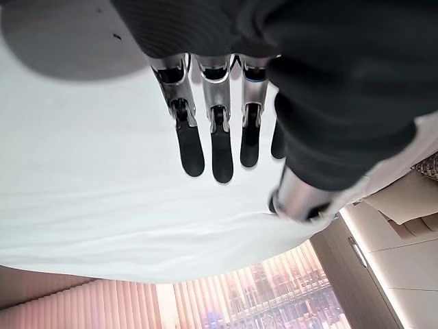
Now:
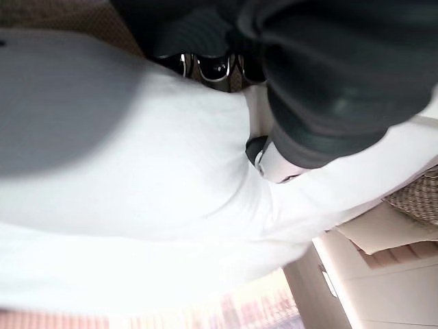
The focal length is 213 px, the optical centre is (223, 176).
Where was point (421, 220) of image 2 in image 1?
out of view
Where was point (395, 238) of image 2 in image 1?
[426, 206]
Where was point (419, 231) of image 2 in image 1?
out of view
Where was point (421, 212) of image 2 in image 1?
out of view
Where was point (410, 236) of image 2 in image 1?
out of view
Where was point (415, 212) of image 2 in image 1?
out of view
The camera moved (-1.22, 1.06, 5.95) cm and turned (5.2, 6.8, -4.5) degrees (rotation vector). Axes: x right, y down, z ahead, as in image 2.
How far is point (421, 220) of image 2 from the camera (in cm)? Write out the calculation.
Match in image 1: out of view, so can't triangulate
Depth: about 90.8 cm
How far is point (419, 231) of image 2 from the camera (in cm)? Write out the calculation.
Match in image 1: out of view, so can't triangulate
Depth: about 93.1 cm
